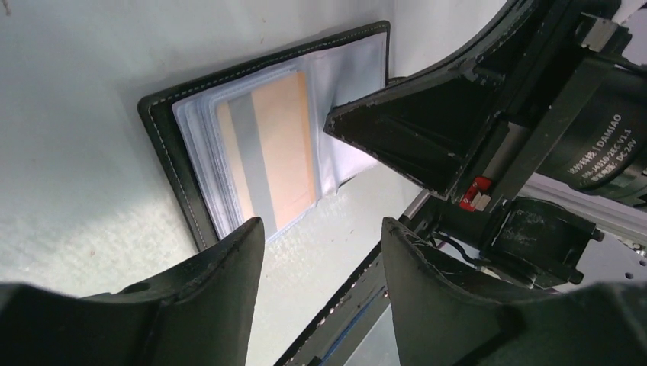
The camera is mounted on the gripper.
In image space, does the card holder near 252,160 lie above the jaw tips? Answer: Yes.
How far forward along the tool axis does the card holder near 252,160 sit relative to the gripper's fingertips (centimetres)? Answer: About 3.4 cm.
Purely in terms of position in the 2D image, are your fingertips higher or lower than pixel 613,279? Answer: Higher.
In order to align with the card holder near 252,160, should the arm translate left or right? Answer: Left.
